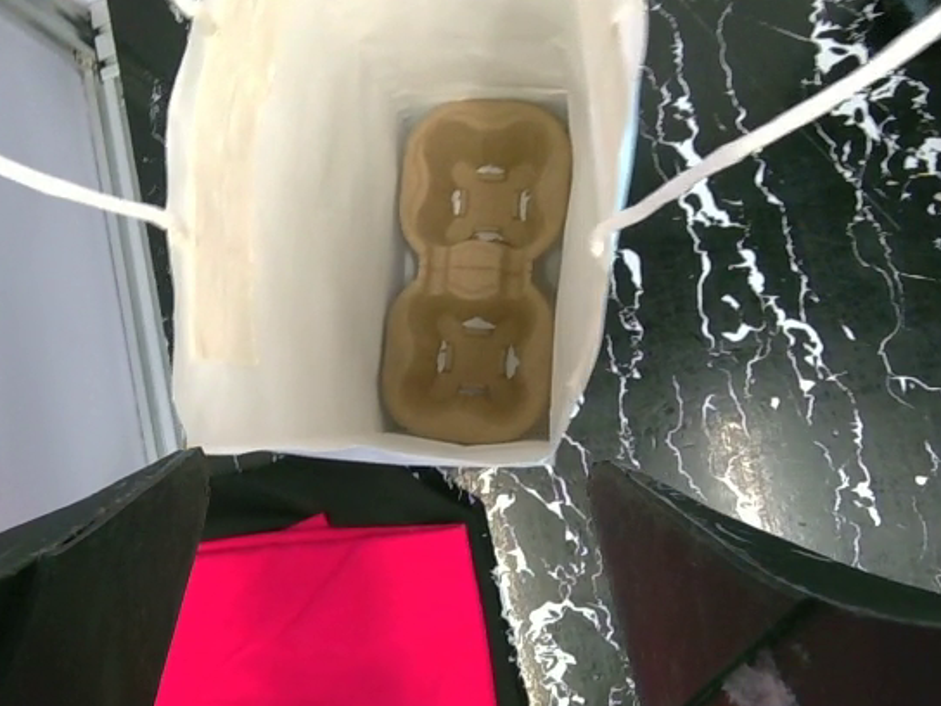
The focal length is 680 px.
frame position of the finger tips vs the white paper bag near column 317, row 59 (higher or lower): lower
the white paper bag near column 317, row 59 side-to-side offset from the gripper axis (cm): left: 4
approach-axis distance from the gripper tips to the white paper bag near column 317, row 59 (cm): 23
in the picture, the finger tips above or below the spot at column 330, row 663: above
